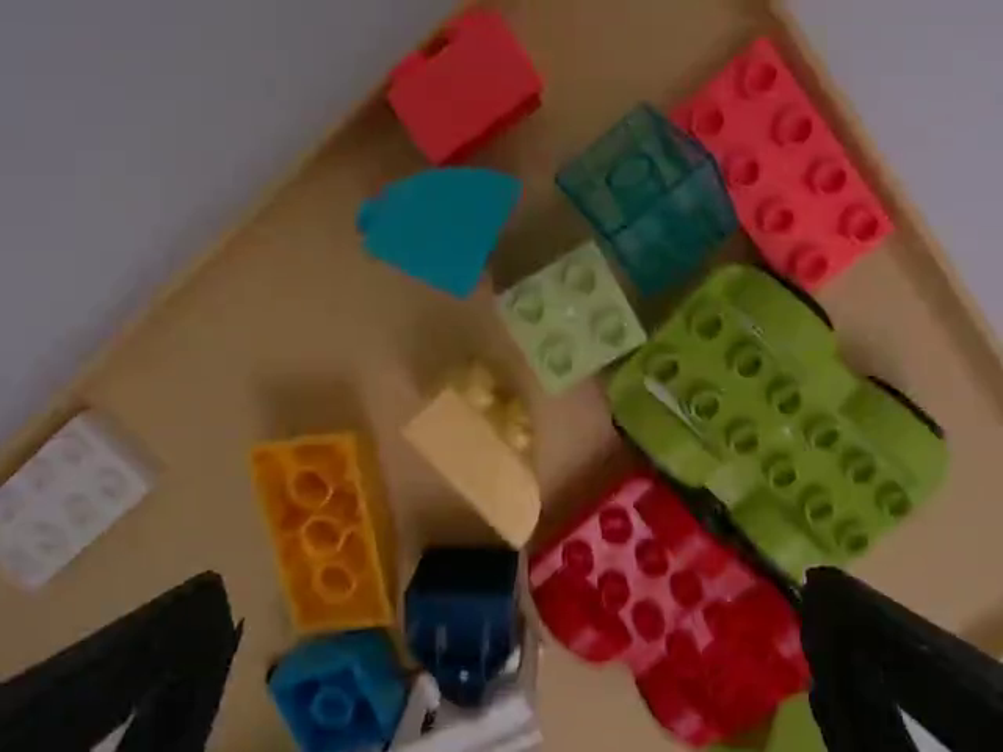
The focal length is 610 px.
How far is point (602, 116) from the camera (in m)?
0.174
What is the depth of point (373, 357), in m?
0.193
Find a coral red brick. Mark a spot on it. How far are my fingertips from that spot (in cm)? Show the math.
Where the fingertips would meet: at (518, 604), depth ≈ 9.5 cm
Coral red brick: at (784, 163), depth ≈ 16.4 cm
Ahead = object depth − fingertip depth = 16.4 − 9.5 = 6.9 cm
Right of the fingertips ≈ 7.2 cm
Down from the fingertips ≈ -9.4 cm
Straight-line distance = √(ahead² + right² + down²) = √(6.9² + 7.2² + (-9.4)²) = 13.7 cm
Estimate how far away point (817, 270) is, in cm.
17.2
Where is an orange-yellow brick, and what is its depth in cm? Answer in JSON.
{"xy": [326, 533], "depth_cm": 18.9}
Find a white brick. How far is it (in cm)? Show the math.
Position in the image: (69, 497)
Edge pixels: (25, 462), (94, 539)
Size in the image = √((94 − 25)² + (539 − 462)²) = 103 px
Actual size ≈ 3.4 cm
Depth = focal length × actual size / size in the image = 610 × 3.4 / 103 = 20.1 cm
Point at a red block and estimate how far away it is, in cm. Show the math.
Position in the image: (463, 85)
Edge pixels: (406, 129), (521, 45)
Size in the image = √((521 − 406)² + (129 − 45)²) = 142 px
Actual size ≈ 3.4 cm
Depth = focal length × actual size / size in the image = 610 × 3.4 / 142 = 14.6 cm
